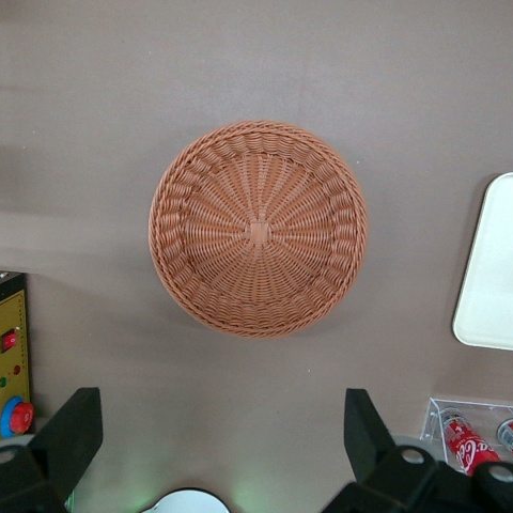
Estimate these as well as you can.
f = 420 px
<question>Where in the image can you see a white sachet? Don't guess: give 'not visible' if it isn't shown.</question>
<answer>not visible</answer>
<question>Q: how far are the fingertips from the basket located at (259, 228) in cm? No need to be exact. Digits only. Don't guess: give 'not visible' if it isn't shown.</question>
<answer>45</answer>
